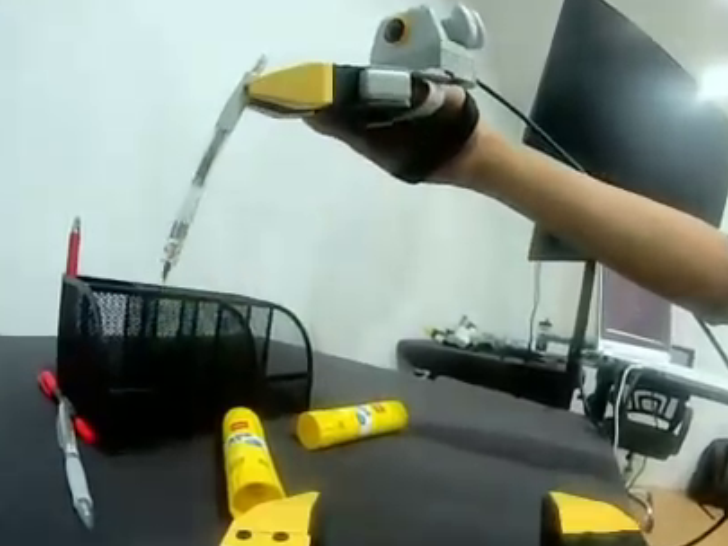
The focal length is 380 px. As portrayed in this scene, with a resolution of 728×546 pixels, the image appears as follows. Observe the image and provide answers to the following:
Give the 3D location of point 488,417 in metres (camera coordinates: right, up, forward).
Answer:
(0.155, -0.183, 0.440)

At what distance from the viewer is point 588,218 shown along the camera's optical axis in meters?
0.27

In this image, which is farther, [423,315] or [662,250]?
[423,315]

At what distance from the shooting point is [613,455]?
1.027 ft

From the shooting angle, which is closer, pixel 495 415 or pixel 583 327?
pixel 495 415

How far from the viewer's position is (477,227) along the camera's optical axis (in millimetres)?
1856

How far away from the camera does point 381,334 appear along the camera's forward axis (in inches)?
50.72

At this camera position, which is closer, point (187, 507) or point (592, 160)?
point (187, 507)

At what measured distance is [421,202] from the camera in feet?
4.61

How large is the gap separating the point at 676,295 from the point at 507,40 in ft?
6.76

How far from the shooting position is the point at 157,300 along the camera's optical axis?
29.2 cm

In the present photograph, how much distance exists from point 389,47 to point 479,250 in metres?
1.74

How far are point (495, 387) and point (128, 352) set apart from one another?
3.827ft

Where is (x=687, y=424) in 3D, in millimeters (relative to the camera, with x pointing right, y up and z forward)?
(1416, -634, 1129)

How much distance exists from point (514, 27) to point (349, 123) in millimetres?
1984

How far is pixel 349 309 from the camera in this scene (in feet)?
3.69

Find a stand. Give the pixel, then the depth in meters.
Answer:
[581, 320], 0.948 meters

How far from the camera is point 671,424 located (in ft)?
3.93
